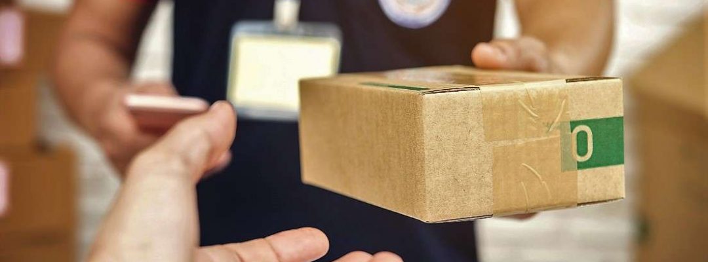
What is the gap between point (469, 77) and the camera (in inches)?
21.8

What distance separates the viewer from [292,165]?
2.96ft

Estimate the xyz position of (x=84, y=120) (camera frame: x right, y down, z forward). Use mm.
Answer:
(-361, -14, 1013)

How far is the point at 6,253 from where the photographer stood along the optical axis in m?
1.83

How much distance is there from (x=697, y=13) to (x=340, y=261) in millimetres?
1726

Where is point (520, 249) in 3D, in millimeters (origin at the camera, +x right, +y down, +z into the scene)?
(469, 332, 2121)

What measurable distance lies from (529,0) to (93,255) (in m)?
0.60

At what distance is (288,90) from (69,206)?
52.8 inches

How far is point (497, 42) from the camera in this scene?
641mm

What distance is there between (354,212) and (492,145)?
0.33m

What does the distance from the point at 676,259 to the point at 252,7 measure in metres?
1.25

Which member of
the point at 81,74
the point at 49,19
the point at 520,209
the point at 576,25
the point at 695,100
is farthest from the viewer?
the point at 49,19

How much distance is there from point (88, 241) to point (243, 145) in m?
1.44

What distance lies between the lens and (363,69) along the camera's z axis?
92 cm

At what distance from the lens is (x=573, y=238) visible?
6.95 feet

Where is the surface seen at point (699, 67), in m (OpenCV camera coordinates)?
(0.71, -0.13, 1.55)

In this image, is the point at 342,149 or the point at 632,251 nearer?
the point at 342,149

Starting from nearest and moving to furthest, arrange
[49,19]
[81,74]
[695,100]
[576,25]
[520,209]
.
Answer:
[520,209]
[576,25]
[81,74]
[695,100]
[49,19]

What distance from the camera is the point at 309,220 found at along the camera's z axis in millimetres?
729

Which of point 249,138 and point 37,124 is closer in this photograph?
point 249,138

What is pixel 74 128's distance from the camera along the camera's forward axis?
215 centimetres

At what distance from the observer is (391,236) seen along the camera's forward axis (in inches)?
31.5
